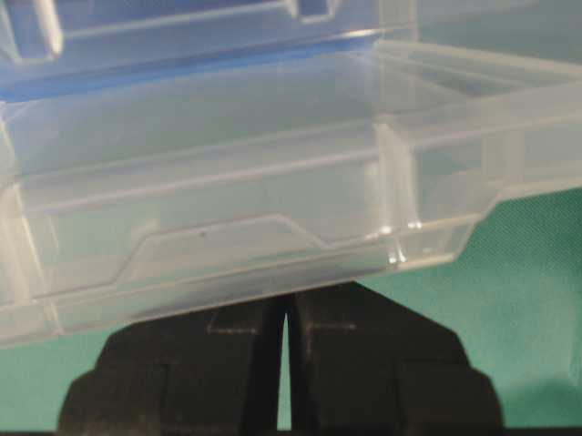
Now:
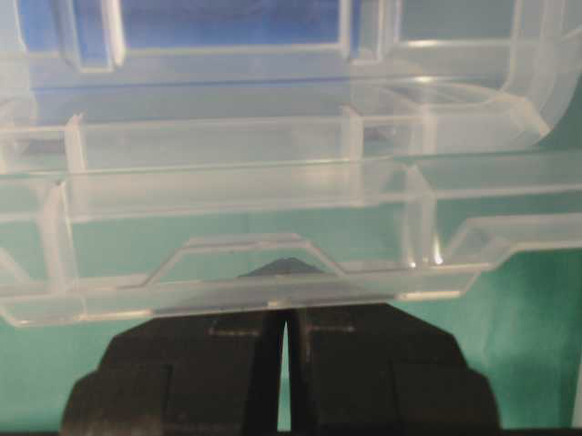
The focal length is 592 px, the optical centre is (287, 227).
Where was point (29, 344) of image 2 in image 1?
[23, 410]
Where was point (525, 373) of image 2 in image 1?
out of view
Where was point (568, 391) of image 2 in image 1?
out of view
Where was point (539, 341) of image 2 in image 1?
out of view
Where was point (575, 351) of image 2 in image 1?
out of view
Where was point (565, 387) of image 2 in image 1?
out of view
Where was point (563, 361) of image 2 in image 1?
out of view
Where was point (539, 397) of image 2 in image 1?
out of view
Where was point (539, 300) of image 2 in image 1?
out of view
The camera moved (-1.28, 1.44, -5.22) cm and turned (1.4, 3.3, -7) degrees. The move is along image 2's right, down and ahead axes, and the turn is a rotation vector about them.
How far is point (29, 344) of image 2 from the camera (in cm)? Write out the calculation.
In image 1: (23, 410)
Lens distortion: small
With the camera's turn undone = (23, 410) rotated by (-1.4, -3.3, 7) degrees = (-43, 395)
Parallax in x = -43 - 29 = -72 px
Pixels from centre = -43 - 287 = -330 px
Depth = (focal length × move right - pixels from centre × move ahead) / parallax = (592 × (-1.28) - (-330) × (-5.22)) / (-72) = (-757.76 - 1722.6) / (-72) = -2480.36 / (-72) = 34.4 cm
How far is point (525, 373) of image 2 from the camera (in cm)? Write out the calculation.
In image 1: out of view, so can't triangulate
Depth by eye ≈ 38.3 cm
